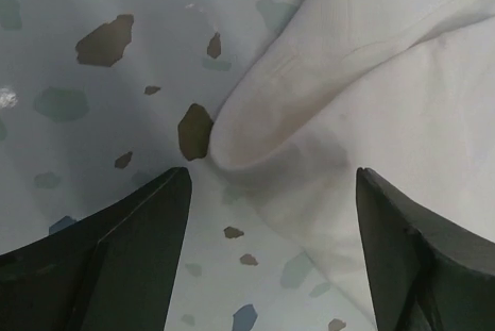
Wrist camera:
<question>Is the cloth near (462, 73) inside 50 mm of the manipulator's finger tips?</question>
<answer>No.</answer>
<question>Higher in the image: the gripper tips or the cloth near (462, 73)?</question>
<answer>The cloth near (462, 73).</answer>
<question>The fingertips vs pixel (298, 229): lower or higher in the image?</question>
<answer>Higher.</answer>
